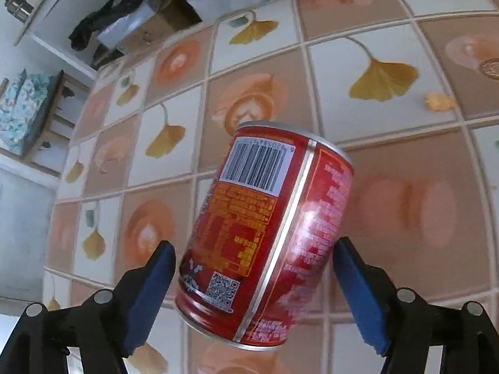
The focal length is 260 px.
<question>In a mirror-image copy of the picture, is the small orange scrap at 441,101 farther right than the red drink can at 267,233?</question>
<answer>no</answer>
<question>To list the red drink can at 267,233 after the small orange scrap at 441,101 when naming things across the image from one edge to the other, which edge, left or right, do you begin at?</question>
<answer>right</answer>
<question>If the image is covered over from the bottom upward, is the red drink can at 267,233 hidden before the small orange scrap at 441,101?</question>
<answer>yes</answer>
